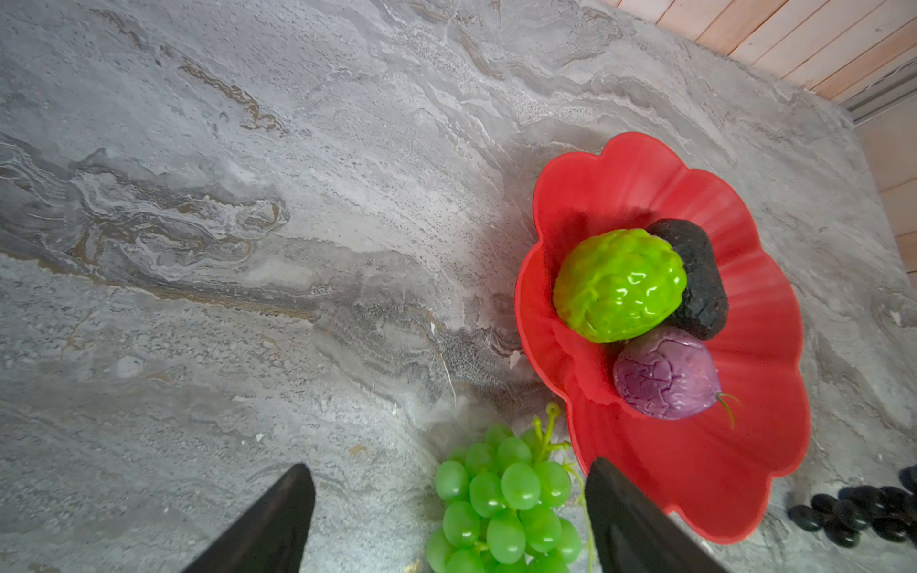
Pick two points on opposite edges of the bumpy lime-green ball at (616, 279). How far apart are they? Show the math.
Physical size ≈ 6.5 cm
Opposite edges: (604, 234), (633, 337)
Apparent size = sqrt((633 - 604)^2 + (337 - 234)^2) = 107 px
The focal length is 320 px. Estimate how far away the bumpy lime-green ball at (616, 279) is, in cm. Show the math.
Depth = focal length * physical size / apparent size = 320 * 6.5 / 107 = 19.4 cm
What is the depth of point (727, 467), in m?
0.22
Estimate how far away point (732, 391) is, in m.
0.26
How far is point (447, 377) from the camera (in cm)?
20.9
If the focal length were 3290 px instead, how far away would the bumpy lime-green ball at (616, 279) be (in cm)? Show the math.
Depth = focal length * physical size / apparent size = 3290 * 6.5 / 107 = 199.9 cm
